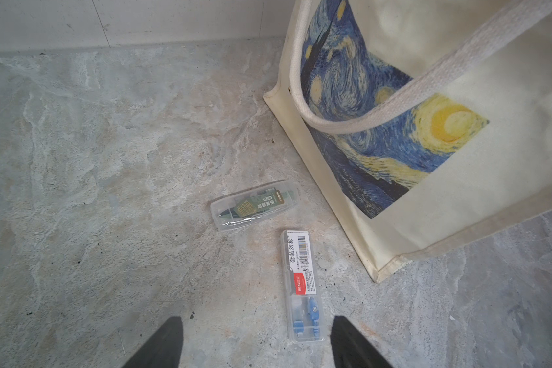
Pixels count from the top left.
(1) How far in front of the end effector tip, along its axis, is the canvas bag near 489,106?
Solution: About 9.3 cm.
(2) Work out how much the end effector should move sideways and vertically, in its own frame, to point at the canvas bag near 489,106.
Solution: Move the gripper 15.2 cm right and 7.3 cm up.
